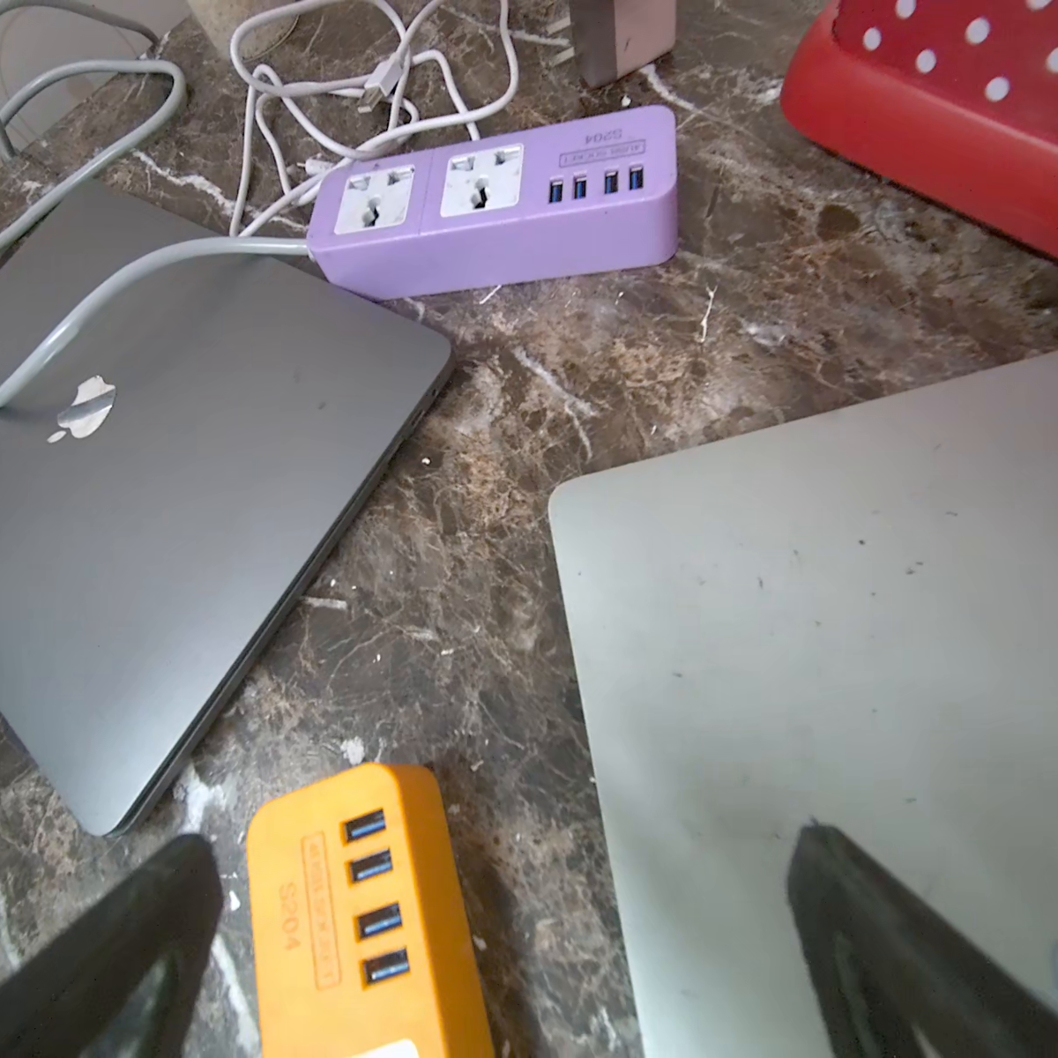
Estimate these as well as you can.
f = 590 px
Q: Before I go further, how long is the purple power strip at column 398, row 240? Answer in a sentence.
A: From one end to the other, the purple power strip at column 398, row 240 is roughly 156 mm.
Q: Please tell me whether the silver laptop at column 110, row 560 or the orange power strip at column 362, row 935 is farther from the camera. Answer in a sentence.
A: Of the silver laptop at column 110, row 560 and the orange power strip at column 362, row 935, the more remote from the camera is the silver laptop.
